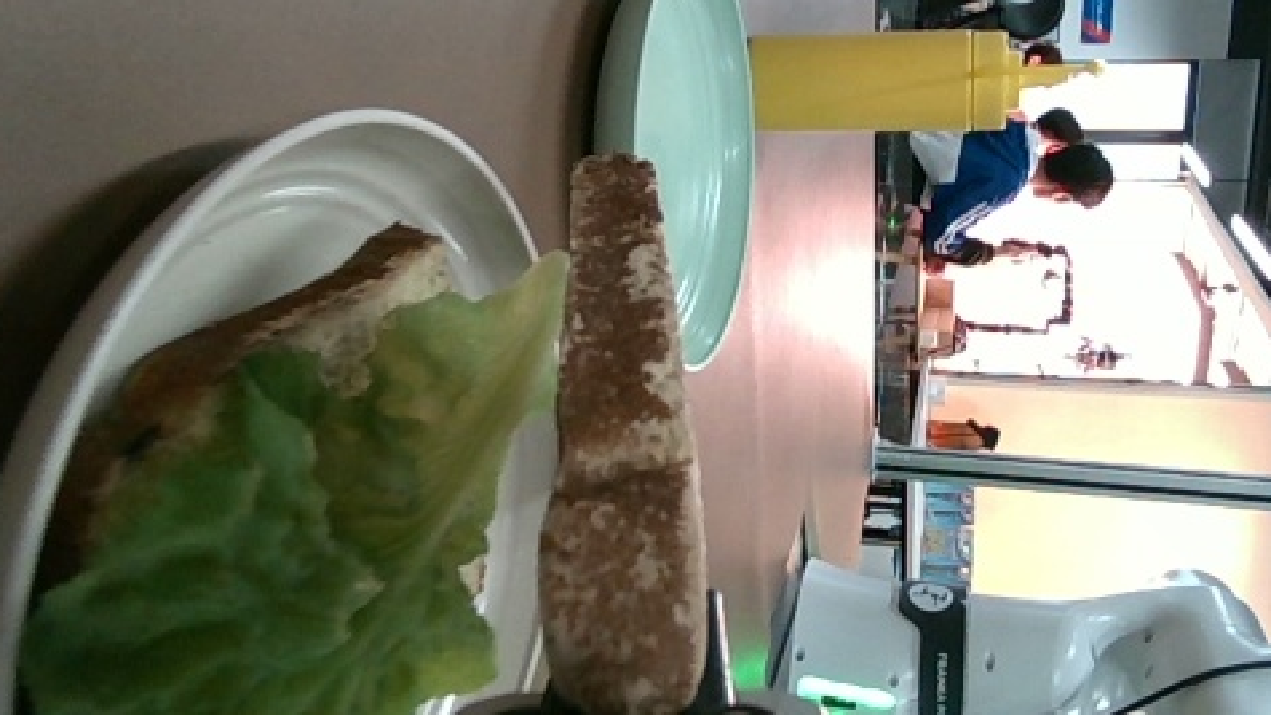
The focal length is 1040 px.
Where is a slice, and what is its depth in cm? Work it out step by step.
Position in the image: (624, 437)
Opposite edges: (544, 522), (702, 522)
Apparent size = 702 - 544 = 158 px
Physical size ≈ 2.0 cm
Depth = focal length · physical size / apparent size = 1040 · 2.0 / 158 = 13.2 cm
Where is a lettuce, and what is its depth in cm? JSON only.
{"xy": [295, 571], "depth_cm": 19.1}
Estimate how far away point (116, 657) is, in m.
0.162
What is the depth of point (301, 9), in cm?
24.2
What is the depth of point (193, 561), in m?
0.172
